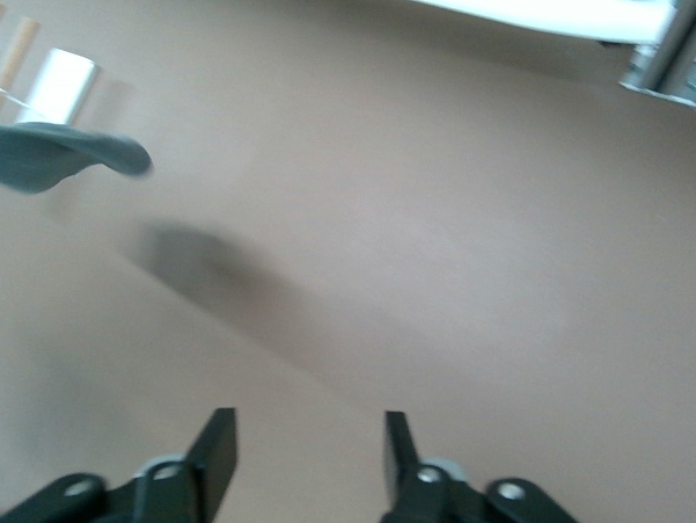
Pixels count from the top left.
The vector from the surface at (378,489) to the surface at (133,106) has a length of 69 cm.
The camera sees the surface at (281,107) at a depth of 64 cm.
The surface at (364,365) lies at roughly 52 cm from the camera.
The surface at (361,472) is at a depth of 50 cm.
Between the surface at (133,106) and the surface at (401,347), the one that comes first in depth is the surface at (401,347).
From the viewpoint of this photo, the surface at (378,489) is 49 cm away.
In the real scene, the surface at (281,107) and the surface at (361,472) are separated by 49 cm, point to point.
The estimated depth of the surface at (615,246) from the camera is 46 cm.
